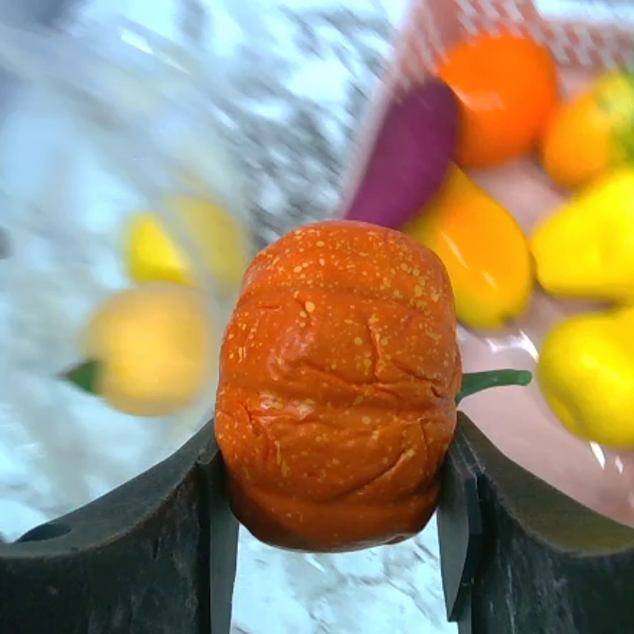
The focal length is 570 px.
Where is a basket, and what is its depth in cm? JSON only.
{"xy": [630, 486], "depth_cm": 32.4}
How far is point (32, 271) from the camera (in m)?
0.49
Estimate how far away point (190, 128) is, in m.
0.46
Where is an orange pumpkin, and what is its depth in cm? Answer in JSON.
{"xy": [342, 366], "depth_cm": 10.4}
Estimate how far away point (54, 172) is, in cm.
50.0
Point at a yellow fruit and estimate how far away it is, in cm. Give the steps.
Pixel: (604, 360)
Edge pixels: (595, 439), (615, 310)
Size in the image = sqrt((615 - 595)^2 + (439 - 310)^2) = 131 px
Actual size: about 7.0 cm
Distance from the camera = focal length * actual size / size in the image = 570 * 7.0 / 131 = 30.5 cm
